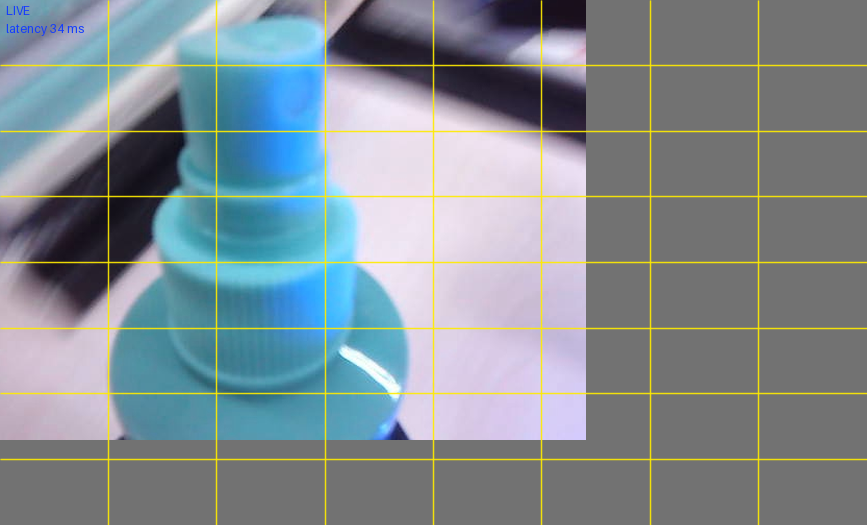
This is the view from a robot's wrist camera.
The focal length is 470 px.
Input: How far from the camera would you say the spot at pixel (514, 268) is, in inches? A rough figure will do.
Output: approx. 11 inches
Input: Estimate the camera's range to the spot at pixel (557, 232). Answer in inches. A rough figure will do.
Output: approx. 12 inches
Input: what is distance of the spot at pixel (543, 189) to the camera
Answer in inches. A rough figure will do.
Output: approx. 12 inches
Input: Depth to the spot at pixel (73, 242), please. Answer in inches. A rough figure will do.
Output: approx. 10 inches
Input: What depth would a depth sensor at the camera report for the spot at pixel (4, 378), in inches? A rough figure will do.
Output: approx. 9 inches
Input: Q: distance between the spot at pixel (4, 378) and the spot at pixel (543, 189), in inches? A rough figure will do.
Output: approx. 13 inches
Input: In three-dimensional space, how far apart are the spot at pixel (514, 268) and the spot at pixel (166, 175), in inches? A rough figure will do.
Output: approx. 9 inches
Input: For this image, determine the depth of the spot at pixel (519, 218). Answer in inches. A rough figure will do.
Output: approx. 12 inches
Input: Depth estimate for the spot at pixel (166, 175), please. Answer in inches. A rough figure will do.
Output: approx. 12 inches
